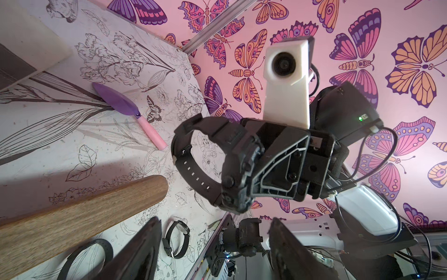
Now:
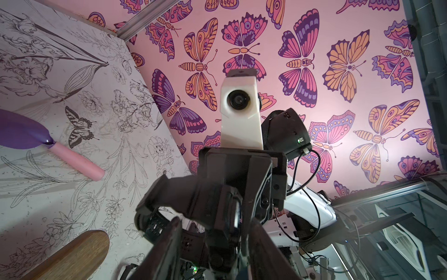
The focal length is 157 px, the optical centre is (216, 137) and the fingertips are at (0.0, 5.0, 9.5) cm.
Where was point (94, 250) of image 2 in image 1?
[159, 187]
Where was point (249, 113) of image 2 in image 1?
[294, 78]
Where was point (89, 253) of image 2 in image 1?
[156, 188]
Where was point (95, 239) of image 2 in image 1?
[160, 180]
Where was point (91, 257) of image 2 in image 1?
[157, 191]
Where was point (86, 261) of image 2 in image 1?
[154, 192]
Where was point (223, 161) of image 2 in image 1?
[259, 126]
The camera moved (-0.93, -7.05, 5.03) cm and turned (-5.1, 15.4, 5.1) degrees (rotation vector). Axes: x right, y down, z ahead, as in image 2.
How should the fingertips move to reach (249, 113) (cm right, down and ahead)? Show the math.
Same point in image 1: (294, 78)
Lens distortion: small
Corrected for the turn = (294, 78) rotated by (5.1, -15.4, -5.1) degrees = (243, 63)
Parallax in y = 63 - 113 = -50 px
Pixels from centre = 63 - 137 = -74 px
Depth = (focal length * move down - pixels from centre * move ahead) / parallax = (157 * (-7.05) - (-74) * 5.03) / (-50) = (-1106.85 - (-372.22)) / (-50) = -734.63 / (-50) = 14.7 cm
Right of the camera ~ 3.1 cm
Down from the camera ~ -2.1 cm
Offset = (right, down, depth) - fingertips = (3.1, -2.1, 14.7) - (0.0, 5.0, 9.5) = (3.1, -7.1, 5.2) cm
Between the fingers? no
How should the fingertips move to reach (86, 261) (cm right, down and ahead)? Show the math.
Same point in image 1: (154, 192)
Lens distortion: small
Corrected for the turn = (154, 192) rotated by (5.1, -15.4, -5.1) degrees = (107, 192)
Parallax in y = 192 - 261 = -69 px
Pixels from centre = 192 - 137 = 55 px
Depth = (focal length * move down - pixels from centre * move ahead) / parallax = (157 * (-7.05) - 55 * 5.03) / (-69) = (-1106.85 - 276.65) / (-69) = -1383.5 / (-69) = 20.1 cm
Right of the camera ~ -16.7 cm
Down from the camera ~ 14.9 cm
Offset = (right, down, depth) - fingertips = (-16.7, 14.9, 20.1) - (0.0, 5.0, 9.5) = (-16.7, 9.9, 10.6) cm
Between the fingers? no
